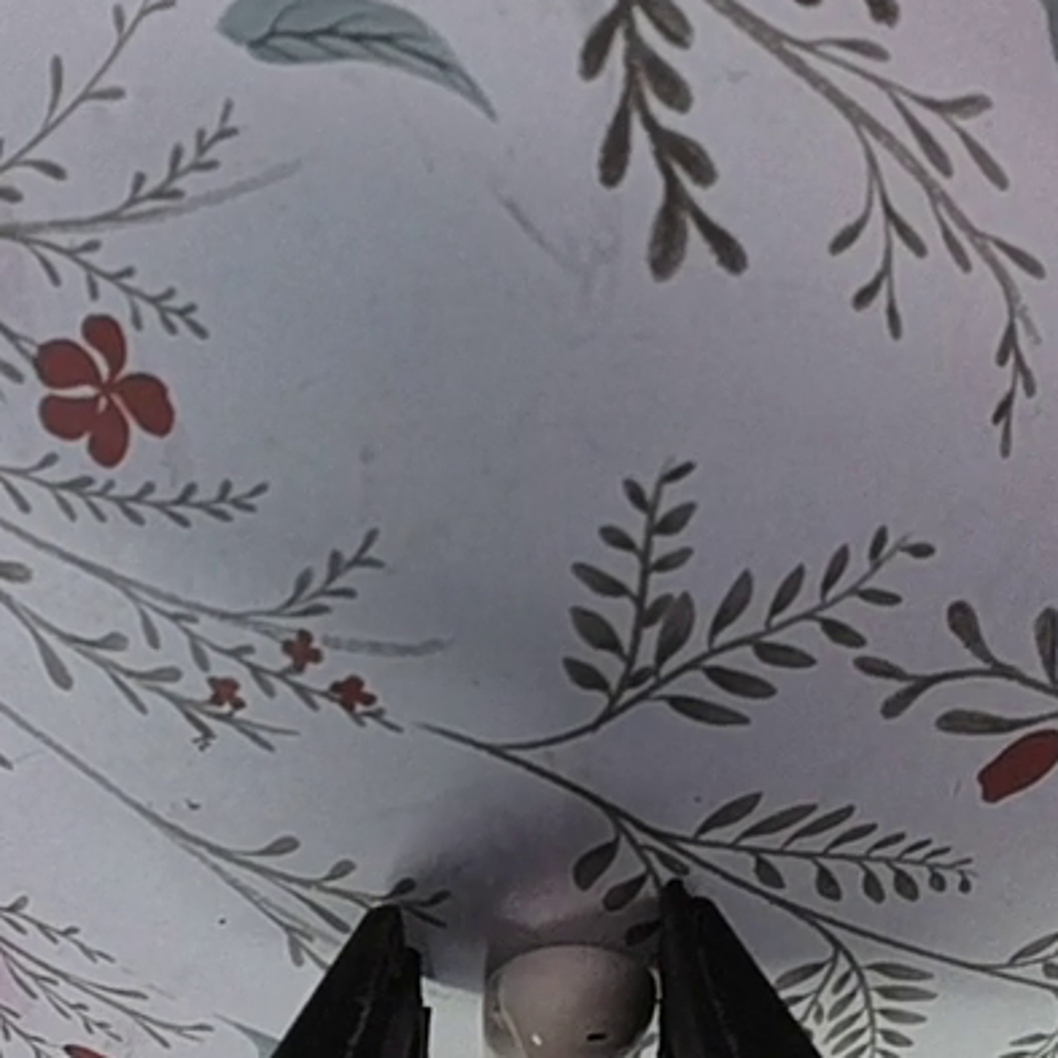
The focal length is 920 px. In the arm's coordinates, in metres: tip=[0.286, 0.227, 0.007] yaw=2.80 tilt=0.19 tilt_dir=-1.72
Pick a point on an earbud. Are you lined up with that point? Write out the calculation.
Earbud: at (566, 1008)
Going straight down, the gripper lands at: (538, 941)
Gap right in the image ≈ 0.003 m
Gap up in the image ≈ -0.001 m
Image right, in the arm's axes = (cos(yaw), sin(yaw)) = (cos(2.80), sin(2.80)) = (-0.942, 0.335)
Image up, in the arm's axes = (-sin(yaw), cos(yaw)) = (-0.335, -0.942)
Move = gap right * image right + gap up * image up = 0.003 * (-0.942, 0.335) + (-0.001) * (-0.335, -0.942) = (-0.002, 0.002) m
New position = tip + move = (0.286, 0.227) + (-0.002, 0.002) = (0.284, 0.229) m
Length of the move = sqrt((-0.002)^2 + 0.002^2) = 0.003 m
Lined up (within 0.02 m)? 0.003 < 0.02, so yes
